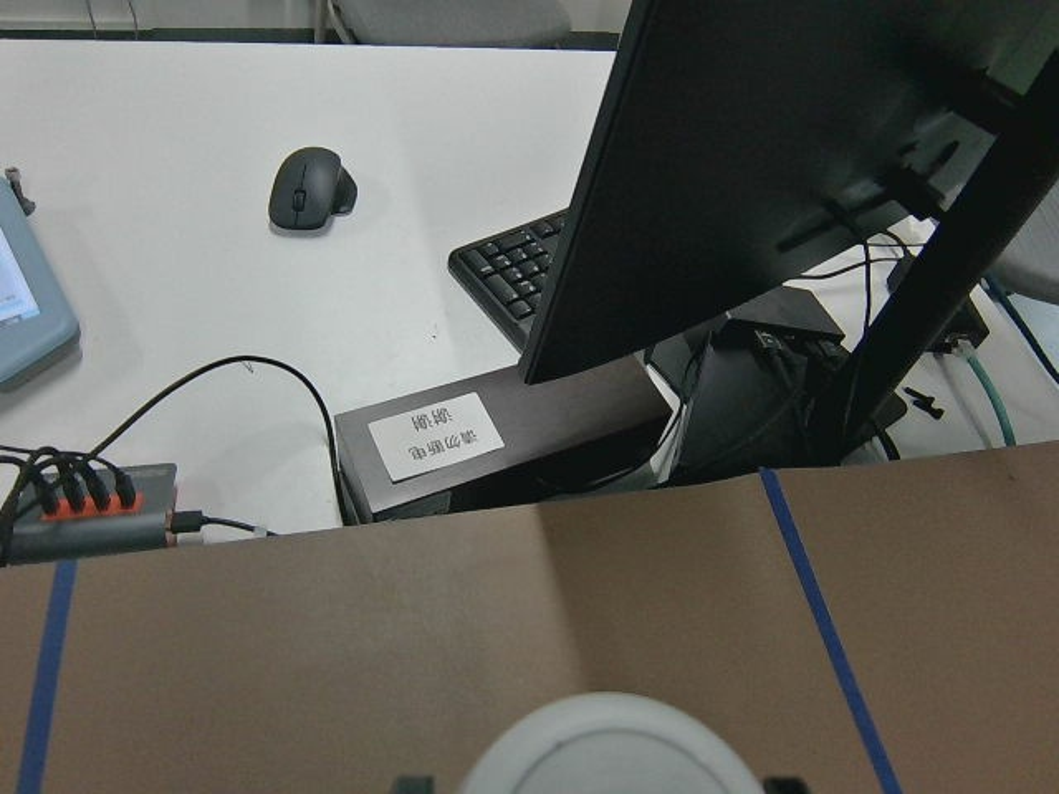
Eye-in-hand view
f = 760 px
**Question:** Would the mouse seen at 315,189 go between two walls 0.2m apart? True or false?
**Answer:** True

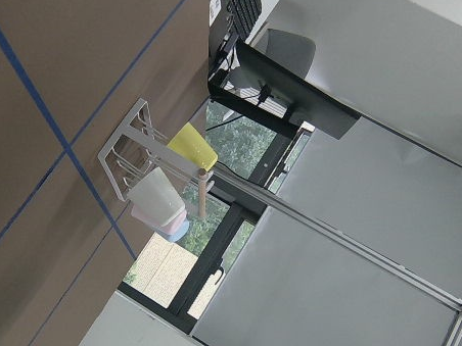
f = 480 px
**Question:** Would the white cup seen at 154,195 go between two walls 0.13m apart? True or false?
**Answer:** True

